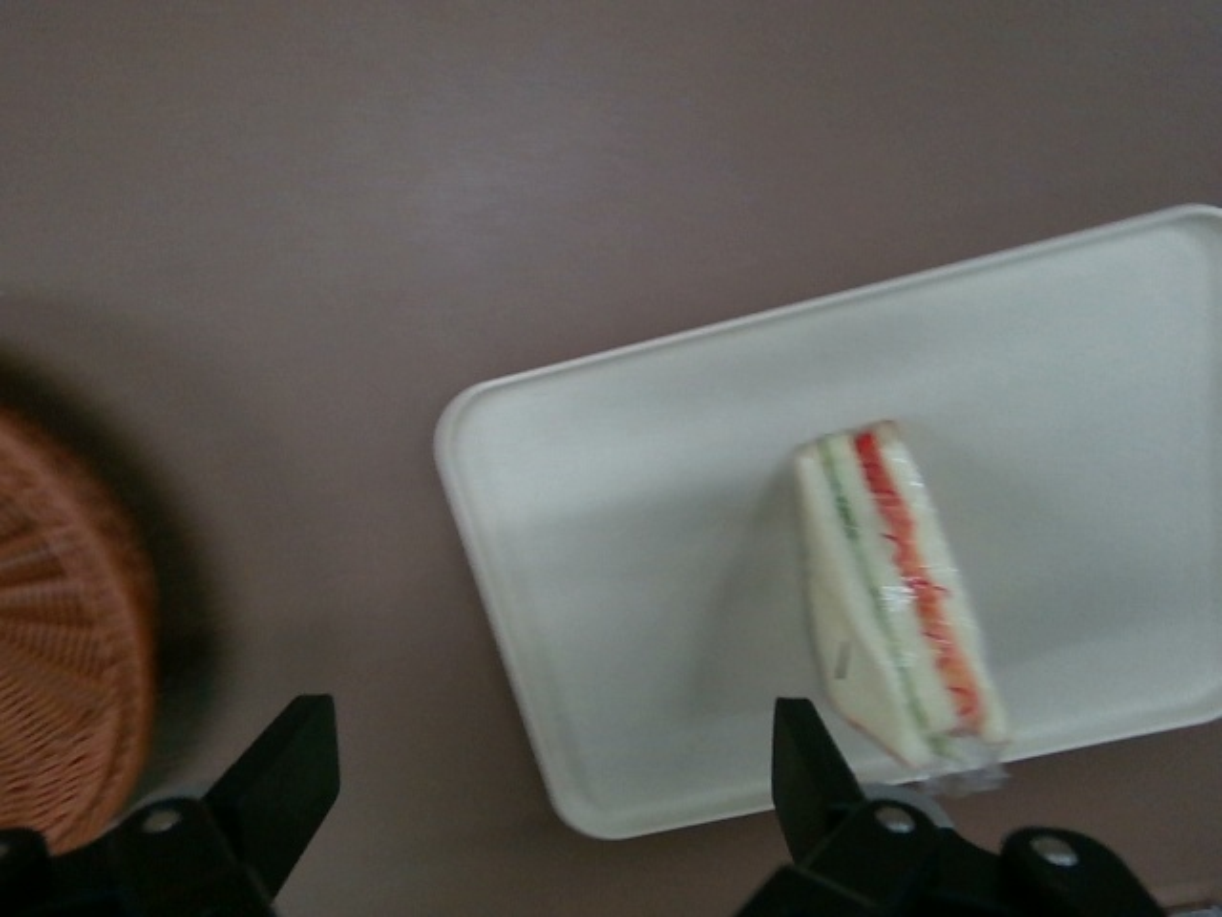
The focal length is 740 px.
Operator: how long is the thing, the sandwich near (896, 595)
In centimetres, please. Answer in a sentence.
Robot: Along its longest axis, the sandwich near (896, 595) measures 15.1 centimetres.
Operator: Say which is nearer to the lens: the tray near (631, 554) or the sandwich near (896, 595). Answer in a sentence.
Robot: Of the tray near (631, 554) and the sandwich near (896, 595), the camera is closer to the sandwich.
